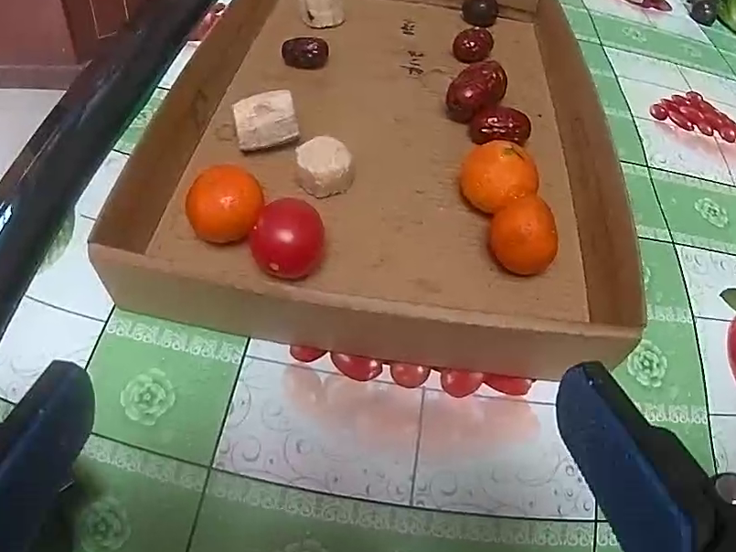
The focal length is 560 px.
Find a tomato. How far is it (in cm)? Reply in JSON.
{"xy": [287, 238], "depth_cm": 21.0}
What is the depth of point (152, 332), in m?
0.207
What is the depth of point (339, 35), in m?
0.357
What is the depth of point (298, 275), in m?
0.216
